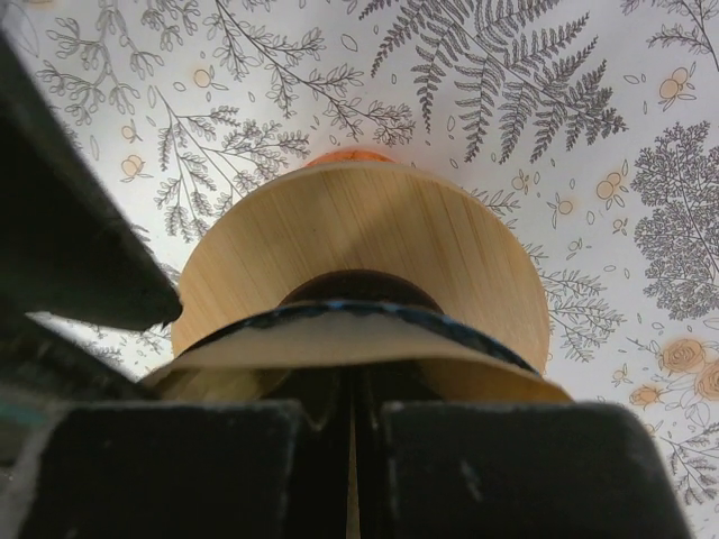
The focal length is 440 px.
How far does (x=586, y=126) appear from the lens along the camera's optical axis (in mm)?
245

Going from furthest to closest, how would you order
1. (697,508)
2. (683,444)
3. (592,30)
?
(697,508)
(683,444)
(592,30)

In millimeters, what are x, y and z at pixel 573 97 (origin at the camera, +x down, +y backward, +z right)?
(-95, -239, 118)

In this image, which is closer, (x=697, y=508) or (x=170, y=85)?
(x=170, y=85)

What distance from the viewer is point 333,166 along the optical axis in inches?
4.68

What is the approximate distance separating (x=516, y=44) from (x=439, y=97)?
0.05m

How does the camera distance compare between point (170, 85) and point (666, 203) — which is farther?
point (666, 203)

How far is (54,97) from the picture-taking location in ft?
0.80

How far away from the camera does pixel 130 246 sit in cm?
7.6

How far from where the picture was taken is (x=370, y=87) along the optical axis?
0.785ft

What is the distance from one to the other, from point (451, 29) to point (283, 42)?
0.288 ft

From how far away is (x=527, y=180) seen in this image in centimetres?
25.8

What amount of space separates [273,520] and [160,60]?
10.36 inches

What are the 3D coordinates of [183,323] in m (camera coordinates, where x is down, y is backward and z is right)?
(0.016, -0.136, -0.054)

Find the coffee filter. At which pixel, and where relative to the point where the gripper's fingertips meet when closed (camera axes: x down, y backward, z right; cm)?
(336, 343), offset (-0.5, 7.2, -0.2)

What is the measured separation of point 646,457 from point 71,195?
74 mm

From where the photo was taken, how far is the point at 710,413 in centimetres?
32.6

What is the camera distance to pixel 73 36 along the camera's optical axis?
0.23 metres
